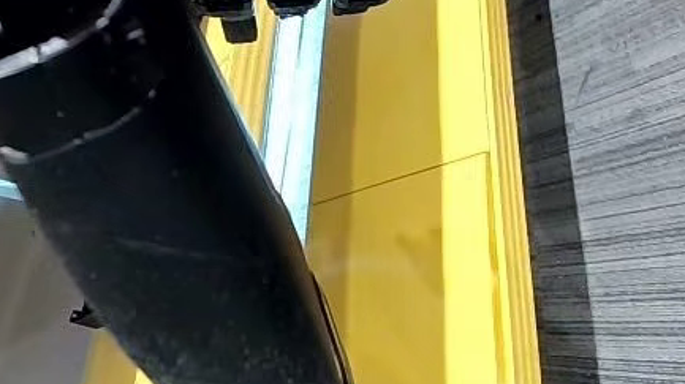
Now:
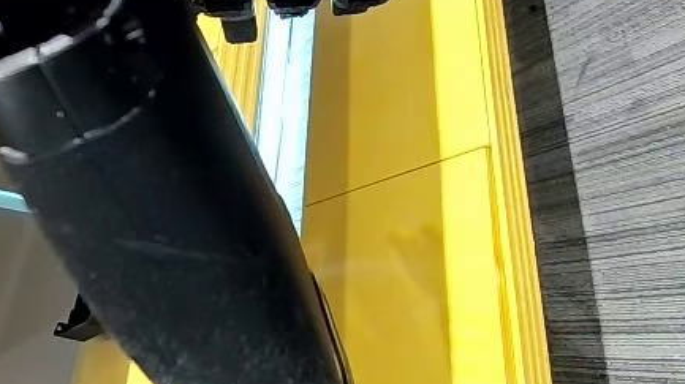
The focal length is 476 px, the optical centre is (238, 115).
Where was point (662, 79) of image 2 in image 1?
[660, 90]
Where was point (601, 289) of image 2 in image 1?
[596, 292]
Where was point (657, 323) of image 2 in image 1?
[647, 326]
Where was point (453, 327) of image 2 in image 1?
[449, 325]
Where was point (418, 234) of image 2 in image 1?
[424, 234]
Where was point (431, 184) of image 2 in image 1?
[432, 186]
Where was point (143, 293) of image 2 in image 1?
on the gripper
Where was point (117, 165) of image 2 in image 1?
on the gripper
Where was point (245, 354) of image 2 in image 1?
on the gripper
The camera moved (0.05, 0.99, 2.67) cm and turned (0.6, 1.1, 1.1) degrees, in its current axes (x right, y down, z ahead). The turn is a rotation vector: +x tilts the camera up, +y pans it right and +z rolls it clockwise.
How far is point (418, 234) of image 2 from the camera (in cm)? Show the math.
In image 1: (424, 234)
Lens distortion: small
Without the rotation = (424, 234) rotated by (-0.6, -1.1, -1.1) degrees = (416, 235)
Shift in x = 416 − 418 = -2 px, too small to triangulate
Estimated depth ≈ 65.4 cm
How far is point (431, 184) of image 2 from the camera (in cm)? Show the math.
In image 1: (432, 186)
Lens distortion: small
Without the rotation = (432, 186) rotated by (-0.6, -1.1, -1.1) degrees = (423, 187)
Shift in x = 423 − 431 = -8 px, too small to triangulate
Estimated depth ≈ 65.9 cm
